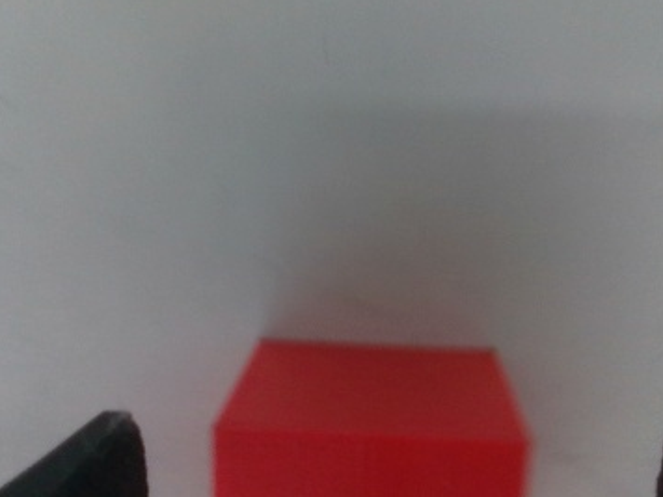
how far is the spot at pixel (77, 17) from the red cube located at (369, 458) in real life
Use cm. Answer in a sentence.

Taking depth into account, the red cube located at (369, 458) and the spot at pixel (77, 17) are 10.4 cm apart.

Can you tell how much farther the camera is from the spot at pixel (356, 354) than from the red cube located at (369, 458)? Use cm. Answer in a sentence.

The spot at pixel (356, 354) sits deeper in the scene than the red cube located at (369, 458), by 3.5 cm.

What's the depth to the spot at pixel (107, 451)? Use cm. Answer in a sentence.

The estimated depth of the spot at pixel (107, 451) from the camera is 10.2 cm.

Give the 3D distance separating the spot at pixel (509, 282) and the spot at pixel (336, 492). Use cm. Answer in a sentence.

The straight-line distance between the spot at pixel (509, 282) and the spot at pixel (336, 492) is 5.9 cm.

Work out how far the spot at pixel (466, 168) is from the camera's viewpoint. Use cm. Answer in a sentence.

The spot at pixel (466, 168) appears at a camera distance of 17.1 cm.

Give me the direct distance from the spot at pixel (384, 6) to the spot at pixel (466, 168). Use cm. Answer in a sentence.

The distance from the spot at pixel (384, 6) to the spot at pixel (466, 168) is 3.6 cm.

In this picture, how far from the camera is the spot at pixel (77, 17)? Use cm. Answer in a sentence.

The spot at pixel (77, 17) appears at a camera distance of 17.1 cm.

